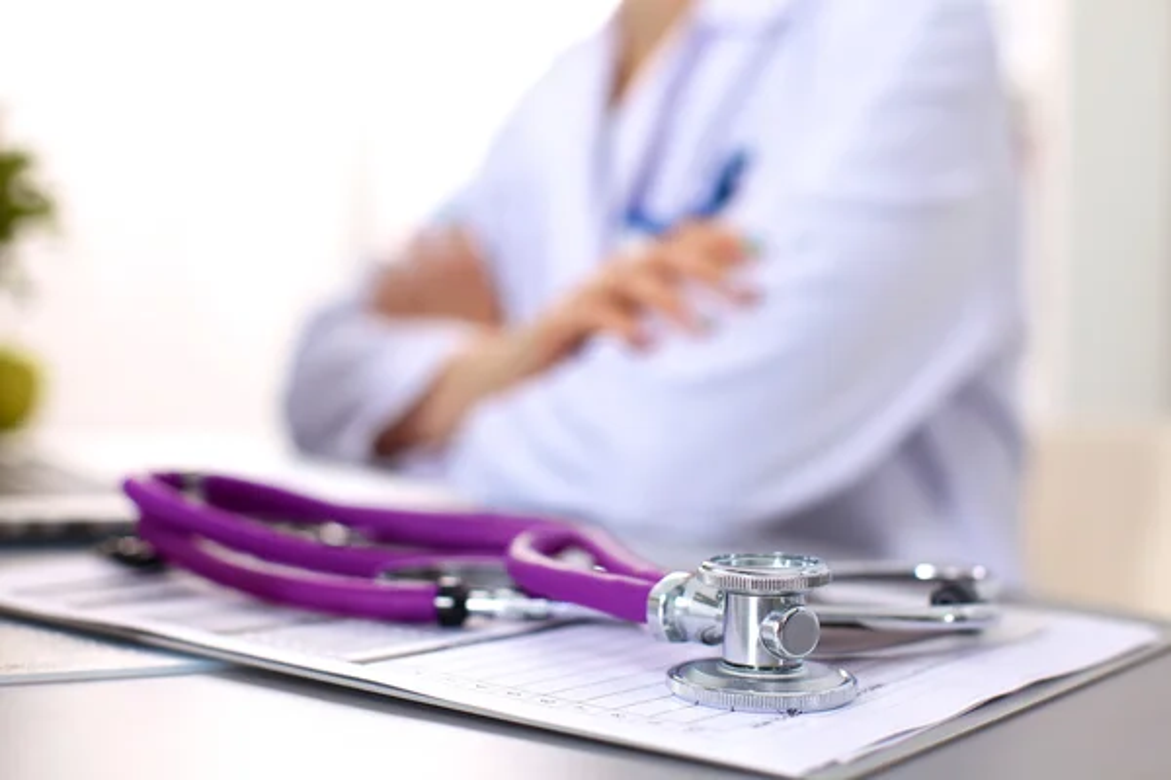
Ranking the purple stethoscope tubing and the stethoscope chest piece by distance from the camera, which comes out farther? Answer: purple stethoscope tubing
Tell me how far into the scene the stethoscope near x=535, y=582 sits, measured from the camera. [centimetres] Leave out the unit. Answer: 57.0
